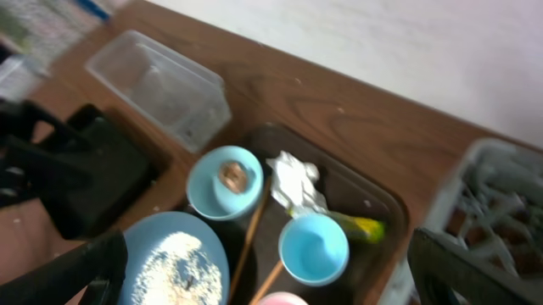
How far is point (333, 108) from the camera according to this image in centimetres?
51.0

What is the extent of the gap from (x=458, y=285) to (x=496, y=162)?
1.135ft

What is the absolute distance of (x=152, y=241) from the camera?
0.445 metres

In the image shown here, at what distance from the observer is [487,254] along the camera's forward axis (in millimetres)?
332

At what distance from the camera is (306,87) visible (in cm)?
54.8

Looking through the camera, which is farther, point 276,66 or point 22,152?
point 276,66

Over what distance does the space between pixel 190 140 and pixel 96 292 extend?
430 millimetres

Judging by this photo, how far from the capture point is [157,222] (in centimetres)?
45.8

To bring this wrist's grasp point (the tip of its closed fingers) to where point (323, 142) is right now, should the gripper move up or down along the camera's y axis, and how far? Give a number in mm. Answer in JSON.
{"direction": "up", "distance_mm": 49}

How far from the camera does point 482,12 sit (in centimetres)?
31.6

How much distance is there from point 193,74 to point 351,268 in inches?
17.41

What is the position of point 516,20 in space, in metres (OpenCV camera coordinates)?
(0.273, -0.144, 0.302)

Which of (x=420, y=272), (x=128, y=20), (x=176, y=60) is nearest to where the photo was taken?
(x=420, y=272)

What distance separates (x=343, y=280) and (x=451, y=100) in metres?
0.321

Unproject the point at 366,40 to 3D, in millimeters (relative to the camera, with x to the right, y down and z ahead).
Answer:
(160, -182, 448)

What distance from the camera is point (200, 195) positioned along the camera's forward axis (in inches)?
17.39

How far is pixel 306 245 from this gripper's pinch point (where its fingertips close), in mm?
277

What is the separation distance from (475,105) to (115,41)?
699 millimetres

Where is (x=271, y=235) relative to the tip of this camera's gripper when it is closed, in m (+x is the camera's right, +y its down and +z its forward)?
(0.005, 0.091, 0.317)

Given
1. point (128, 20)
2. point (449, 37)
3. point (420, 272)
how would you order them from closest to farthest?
point (420, 272) < point (449, 37) < point (128, 20)

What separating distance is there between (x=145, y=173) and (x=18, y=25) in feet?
2.100

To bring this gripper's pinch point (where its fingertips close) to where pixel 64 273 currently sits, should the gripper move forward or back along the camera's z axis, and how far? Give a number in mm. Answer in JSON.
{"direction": "back", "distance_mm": 29}

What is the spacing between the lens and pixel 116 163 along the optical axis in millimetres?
550

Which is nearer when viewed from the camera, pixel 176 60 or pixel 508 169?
pixel 508 169

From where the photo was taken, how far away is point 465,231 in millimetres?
352

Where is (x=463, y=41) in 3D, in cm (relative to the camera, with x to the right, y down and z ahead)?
(25.1, -14.2, 35.2)
